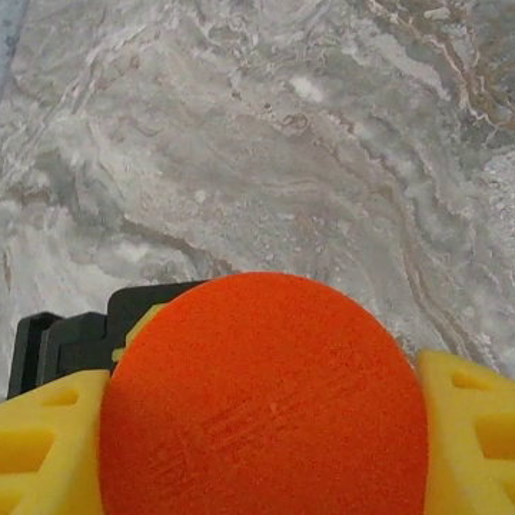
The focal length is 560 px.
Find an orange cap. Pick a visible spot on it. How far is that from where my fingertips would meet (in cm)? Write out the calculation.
Where the fingertips would meet: pixel (257, 395), depth: about 9.3 cm
Orange cap: pixel (263, 404), depth: about 8.0 cm
Forward = object depth - fingertip depth = 8.0 - 9.3 = -1.3 cm
Right of the fingertips: about 0.1 cm
Down from the fingertips: about -0.4 cm
Distance = sqrt(forward^2 + right^2 + down^2) = sqrt((-1.3)^2 + 0.1^2 + (-0.4)^2) = 1.4 cm
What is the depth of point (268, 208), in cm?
38.6
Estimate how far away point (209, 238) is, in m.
0.412
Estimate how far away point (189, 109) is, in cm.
45.8
